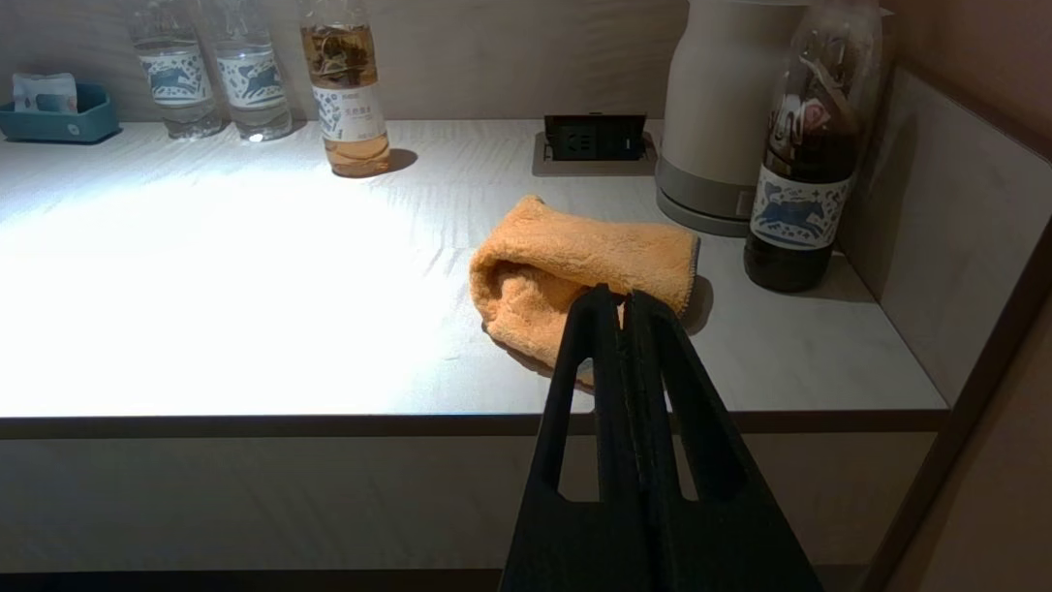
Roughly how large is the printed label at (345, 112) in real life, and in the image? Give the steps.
Real span: about 5.8 cm
Edges: (320, 117), (378, 107)
Span in pixels = sqrt((378 - 320)^2 + (117 - 107)^2) = 59 px
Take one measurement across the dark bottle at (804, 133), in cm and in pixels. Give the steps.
Real span: about 6.2 cm
Edges: (770, 124), (862, 148)
Span in pixels = sqrt((862 - 770)^2 + (148 - 124)^2) = 95 px
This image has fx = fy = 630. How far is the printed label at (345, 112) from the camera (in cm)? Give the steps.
Depth = focal length * real span / span in pixels = 630 * 5.8 / 59 = 61.9 cm
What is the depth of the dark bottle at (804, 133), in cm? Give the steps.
Depth = focal length * real span / span in pixels = 630 * 6.2 / 95 = 41.1 cm
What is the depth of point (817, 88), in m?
0.40
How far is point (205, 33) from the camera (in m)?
0.72
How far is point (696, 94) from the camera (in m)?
0.51
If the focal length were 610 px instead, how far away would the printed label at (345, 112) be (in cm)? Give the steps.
Depth = focal length * real span / span in pixels = 610 * 5.8 / 59 = 60.0 cm
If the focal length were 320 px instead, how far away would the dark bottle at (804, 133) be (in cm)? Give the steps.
Depth = focal length * real span / span in pixels = 320 * 6.2 / 95 = 20.9 cm
